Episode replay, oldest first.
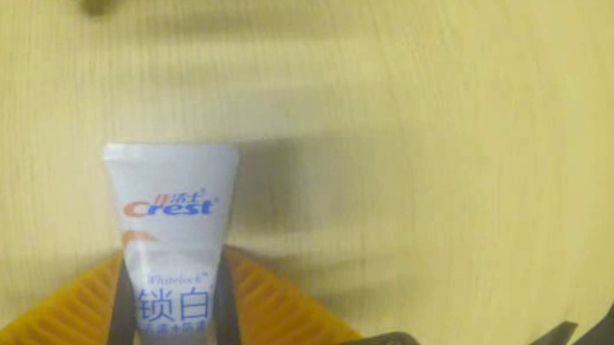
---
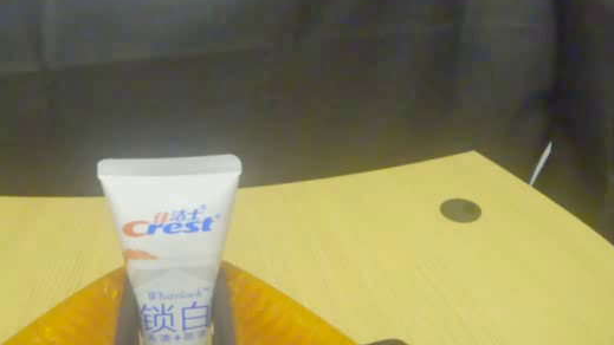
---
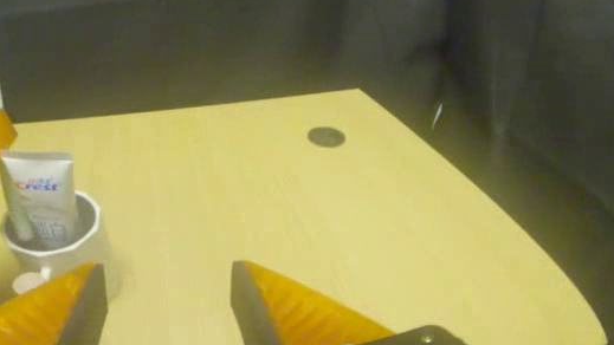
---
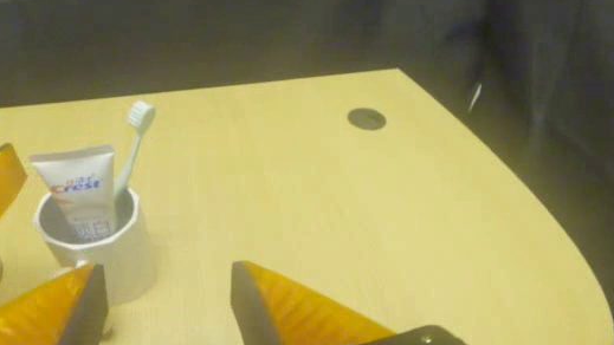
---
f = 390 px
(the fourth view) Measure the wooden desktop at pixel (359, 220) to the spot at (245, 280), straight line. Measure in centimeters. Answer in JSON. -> {"estimate_cm": 24.8}
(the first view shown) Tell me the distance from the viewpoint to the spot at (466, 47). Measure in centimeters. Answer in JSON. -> {"estimate_cm": 17.9}
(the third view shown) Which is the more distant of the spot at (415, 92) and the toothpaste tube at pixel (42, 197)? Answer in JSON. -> {"estimate": "spot at (415, 92)"}
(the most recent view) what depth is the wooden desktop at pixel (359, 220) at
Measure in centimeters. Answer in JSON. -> {"estimate_cm": 37.8}
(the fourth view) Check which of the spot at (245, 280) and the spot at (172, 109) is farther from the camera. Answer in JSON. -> {"estimate": "spot at (172, 109)"}
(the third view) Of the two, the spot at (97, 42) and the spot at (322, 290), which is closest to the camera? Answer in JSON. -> {"estimate": "spot at (322, 290)"}
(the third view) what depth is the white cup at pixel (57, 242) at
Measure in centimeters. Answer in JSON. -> {"estimate_cm": 21.5}
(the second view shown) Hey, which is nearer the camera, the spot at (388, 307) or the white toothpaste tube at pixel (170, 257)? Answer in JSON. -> {"estimate": "white toothpaste tube at pixel (170, 257)"}
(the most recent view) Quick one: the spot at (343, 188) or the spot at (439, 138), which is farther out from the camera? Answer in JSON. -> {"estimate": "spot at (439, 138)"}
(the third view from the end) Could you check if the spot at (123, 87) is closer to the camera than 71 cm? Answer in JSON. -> {"estimate": true}
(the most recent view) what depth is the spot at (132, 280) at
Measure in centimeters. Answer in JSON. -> {"estimate_cm": 25.3}
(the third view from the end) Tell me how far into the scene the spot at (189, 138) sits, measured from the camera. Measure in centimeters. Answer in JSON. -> {"estimate_cm": 51.7}
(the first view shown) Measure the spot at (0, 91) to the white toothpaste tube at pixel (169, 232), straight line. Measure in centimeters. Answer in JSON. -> {"estimate_cm": 10.5}
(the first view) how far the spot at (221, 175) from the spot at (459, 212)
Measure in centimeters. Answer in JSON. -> {"estimate_cm": 11.9}
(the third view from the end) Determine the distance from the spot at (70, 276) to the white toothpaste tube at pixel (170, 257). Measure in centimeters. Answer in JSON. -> {"estimate_cm": 26.7}
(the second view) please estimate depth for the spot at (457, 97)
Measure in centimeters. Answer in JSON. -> {"estimate_cm": 60.0}
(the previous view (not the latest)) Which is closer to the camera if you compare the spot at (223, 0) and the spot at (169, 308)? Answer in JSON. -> {"estimate": "spot at (169, 308)"}
